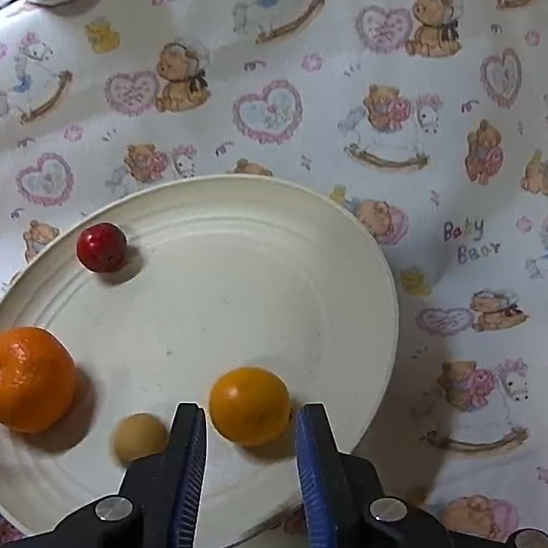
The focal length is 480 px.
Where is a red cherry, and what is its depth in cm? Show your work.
Position in the image: (101, 244)
Edge pixels: (101, 222), (101, 272)
Span in pixels = 272 - 222 = 50 px
True span ≈ 2.6 cm
Depth = focal length × true span / span in pixels = 480 × 2.6 / 50 = 25.0 cm
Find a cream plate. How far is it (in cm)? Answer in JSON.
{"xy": [244, 269], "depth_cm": 23.0}
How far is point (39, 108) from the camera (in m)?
0.225
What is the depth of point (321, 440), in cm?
10.3
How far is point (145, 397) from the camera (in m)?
0.198
